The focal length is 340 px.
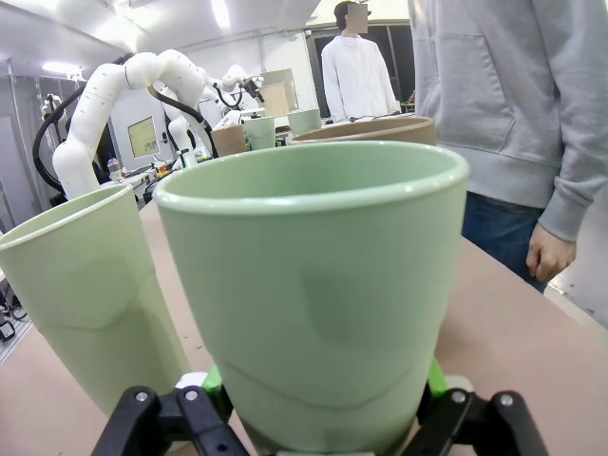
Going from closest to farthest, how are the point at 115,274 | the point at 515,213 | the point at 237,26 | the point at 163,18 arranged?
the point at 115,274
the point at 515,213
the point at 163,18
the point at 237,26

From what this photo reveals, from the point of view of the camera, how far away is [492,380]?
194 mm

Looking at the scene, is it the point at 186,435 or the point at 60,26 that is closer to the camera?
the point at 186,435

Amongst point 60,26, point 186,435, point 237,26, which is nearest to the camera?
point 186,435

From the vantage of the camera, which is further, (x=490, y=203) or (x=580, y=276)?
(x=580, y=276)

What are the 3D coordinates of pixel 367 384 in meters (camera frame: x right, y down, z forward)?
(0.014, 0.032, 0.070)

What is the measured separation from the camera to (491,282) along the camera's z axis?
0.966 ft

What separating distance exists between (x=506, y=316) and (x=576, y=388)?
0.308 ft

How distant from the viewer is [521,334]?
0.732 ft

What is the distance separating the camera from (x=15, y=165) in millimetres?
3090

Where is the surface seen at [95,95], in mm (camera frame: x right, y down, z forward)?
(-563, -385, 749)

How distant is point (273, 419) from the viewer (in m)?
0.08

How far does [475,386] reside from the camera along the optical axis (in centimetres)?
19.4

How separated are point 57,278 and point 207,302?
0.353ft

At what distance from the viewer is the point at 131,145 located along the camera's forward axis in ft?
10.59

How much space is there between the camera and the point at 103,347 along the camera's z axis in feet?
0.47

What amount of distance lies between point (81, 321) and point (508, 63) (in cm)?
57.5

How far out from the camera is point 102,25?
3053 mm

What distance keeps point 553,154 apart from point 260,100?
237.4 cm

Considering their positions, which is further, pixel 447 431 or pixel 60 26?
pixel 60 26

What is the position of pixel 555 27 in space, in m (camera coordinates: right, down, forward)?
(0.359, -0.301, 0.324)

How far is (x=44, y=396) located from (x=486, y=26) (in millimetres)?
728

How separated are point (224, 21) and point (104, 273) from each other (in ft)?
17.94
